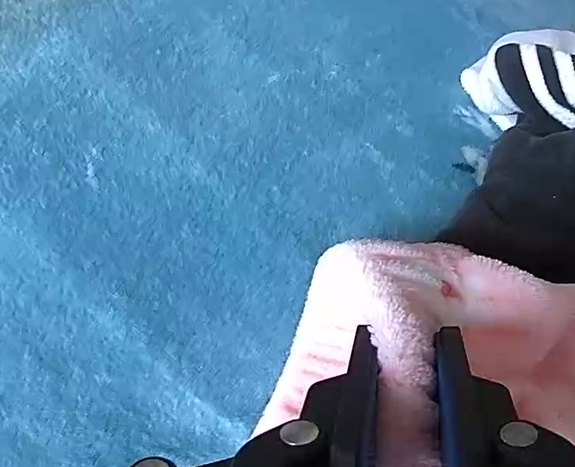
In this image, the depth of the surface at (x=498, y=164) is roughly 22.3 cm.
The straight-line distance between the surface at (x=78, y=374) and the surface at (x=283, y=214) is 10.6 cm.
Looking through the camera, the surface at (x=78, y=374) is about 14.8 cm away.
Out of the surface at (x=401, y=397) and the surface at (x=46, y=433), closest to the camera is the surface at (x=401, y=397).
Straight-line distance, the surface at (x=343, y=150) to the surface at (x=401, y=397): 15.8 cm.
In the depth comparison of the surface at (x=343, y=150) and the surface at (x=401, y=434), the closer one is the surface at (x=401, y=434).
